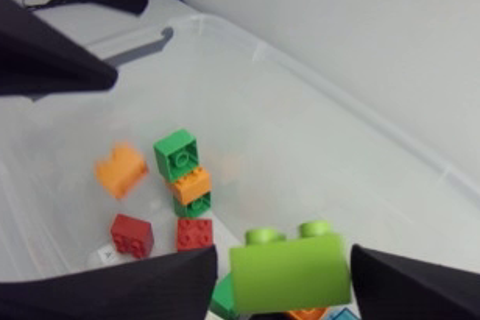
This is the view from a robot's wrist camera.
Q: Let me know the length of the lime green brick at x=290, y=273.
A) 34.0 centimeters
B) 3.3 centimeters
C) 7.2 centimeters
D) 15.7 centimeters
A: B
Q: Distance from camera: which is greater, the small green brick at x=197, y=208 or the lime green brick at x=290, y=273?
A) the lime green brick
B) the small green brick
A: B
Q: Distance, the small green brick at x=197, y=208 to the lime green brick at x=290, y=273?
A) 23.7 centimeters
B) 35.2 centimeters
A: A
